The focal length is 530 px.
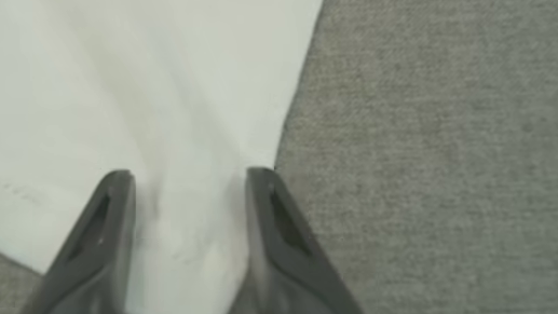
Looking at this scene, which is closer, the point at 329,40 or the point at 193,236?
the point at 193,236

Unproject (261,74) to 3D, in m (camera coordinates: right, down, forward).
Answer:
(-0.004, -0.017, 0.114)

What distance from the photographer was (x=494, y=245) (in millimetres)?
108

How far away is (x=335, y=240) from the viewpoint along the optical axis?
0.11 metres

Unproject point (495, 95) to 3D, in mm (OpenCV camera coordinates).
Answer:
(44, -13, 120)

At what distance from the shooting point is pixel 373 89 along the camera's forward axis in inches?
4.69

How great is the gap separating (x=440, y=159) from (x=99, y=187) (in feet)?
0.22

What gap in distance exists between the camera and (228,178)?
0.10 metres

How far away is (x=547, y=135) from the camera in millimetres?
116

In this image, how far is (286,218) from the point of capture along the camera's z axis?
86 millimetres

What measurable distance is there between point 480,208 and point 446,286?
1.7cm

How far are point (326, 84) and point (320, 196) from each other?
1.00 inches

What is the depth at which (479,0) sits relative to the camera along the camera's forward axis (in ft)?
0.43

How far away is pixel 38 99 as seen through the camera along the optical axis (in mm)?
107

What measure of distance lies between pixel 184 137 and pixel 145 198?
0.047ft

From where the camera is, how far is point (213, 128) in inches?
4.20

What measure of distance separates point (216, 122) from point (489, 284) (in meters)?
0.06

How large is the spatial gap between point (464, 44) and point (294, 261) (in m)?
0.07

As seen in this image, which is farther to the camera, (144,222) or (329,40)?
(329,40)

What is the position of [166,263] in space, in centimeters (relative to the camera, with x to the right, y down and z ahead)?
(-2.0, 2.0, 9.6)
